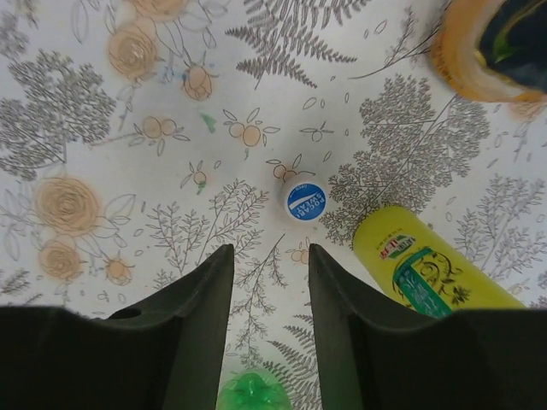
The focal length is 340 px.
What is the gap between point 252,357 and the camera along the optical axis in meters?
0.269

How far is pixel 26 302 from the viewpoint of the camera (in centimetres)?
23.7

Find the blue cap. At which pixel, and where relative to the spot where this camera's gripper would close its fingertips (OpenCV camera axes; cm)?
(305,201), offset (2.1, -2.4, 6.3)

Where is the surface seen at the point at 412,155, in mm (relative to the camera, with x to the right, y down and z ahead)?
(93, -36, 224)

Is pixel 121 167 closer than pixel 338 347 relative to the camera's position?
No

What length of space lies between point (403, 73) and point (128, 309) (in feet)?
0.665

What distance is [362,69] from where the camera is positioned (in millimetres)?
204

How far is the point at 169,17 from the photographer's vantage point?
0.186 metres

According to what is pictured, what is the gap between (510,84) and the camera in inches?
6.44

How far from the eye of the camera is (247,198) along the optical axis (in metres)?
0.225

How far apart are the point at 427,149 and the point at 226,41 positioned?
0.476 ft

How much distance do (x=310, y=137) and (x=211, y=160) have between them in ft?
0.213

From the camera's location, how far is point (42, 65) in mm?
189

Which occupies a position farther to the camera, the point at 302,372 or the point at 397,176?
the point at 302,372

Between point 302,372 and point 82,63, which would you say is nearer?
point 82,63

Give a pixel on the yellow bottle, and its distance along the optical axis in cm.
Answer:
[427, 273], 16.2 cm

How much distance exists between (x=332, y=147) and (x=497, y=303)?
126 mm

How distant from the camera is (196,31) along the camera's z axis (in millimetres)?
190

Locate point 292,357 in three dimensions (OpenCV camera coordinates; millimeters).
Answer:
(15, 121, 272)
